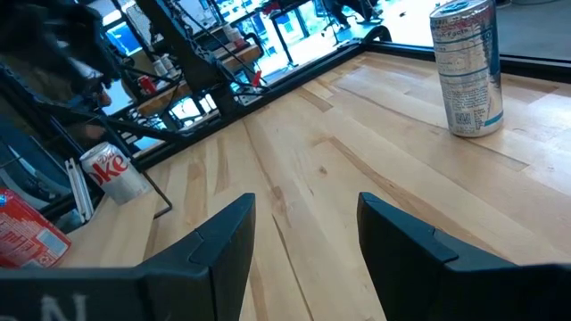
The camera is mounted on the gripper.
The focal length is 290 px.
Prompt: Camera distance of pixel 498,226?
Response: Around 22.7 cm.

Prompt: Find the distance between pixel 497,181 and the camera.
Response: Around 26.1 cm.

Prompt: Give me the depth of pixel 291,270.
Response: Around 28.0 cm.

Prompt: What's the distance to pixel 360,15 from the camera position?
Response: Around 390.6 cm.

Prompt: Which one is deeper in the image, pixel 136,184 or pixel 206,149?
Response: Pixel 206,149.

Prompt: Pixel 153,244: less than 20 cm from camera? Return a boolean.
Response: False

